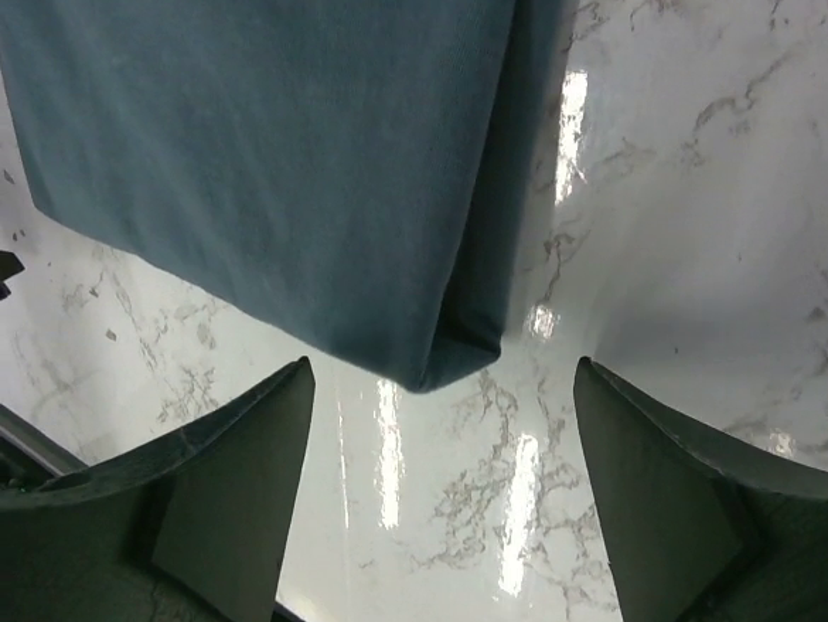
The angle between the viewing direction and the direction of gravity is 42 deg.
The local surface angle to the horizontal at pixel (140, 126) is 2 deg.
